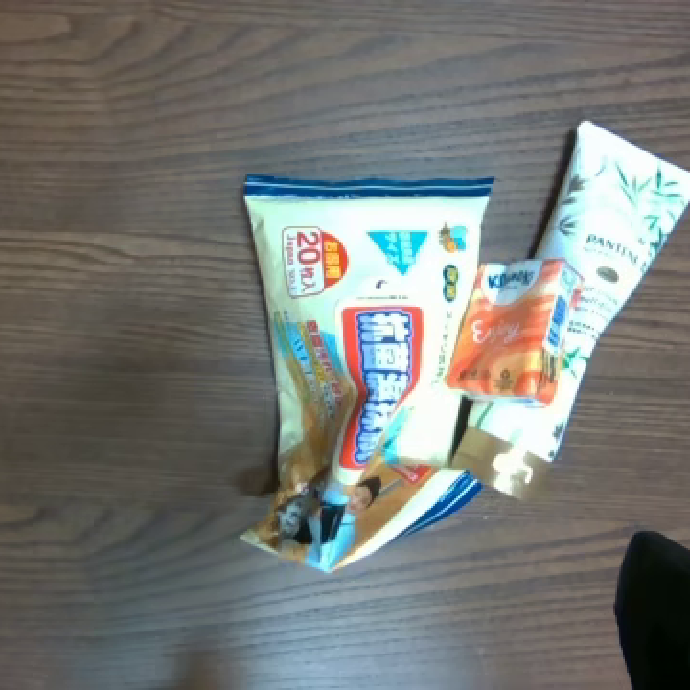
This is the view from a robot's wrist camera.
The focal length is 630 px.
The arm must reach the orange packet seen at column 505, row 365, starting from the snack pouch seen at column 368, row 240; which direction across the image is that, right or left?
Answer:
right
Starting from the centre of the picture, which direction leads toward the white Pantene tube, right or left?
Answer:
right
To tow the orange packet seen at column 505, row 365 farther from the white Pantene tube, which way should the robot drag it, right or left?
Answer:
left
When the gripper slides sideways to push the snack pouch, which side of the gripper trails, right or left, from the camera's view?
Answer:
left
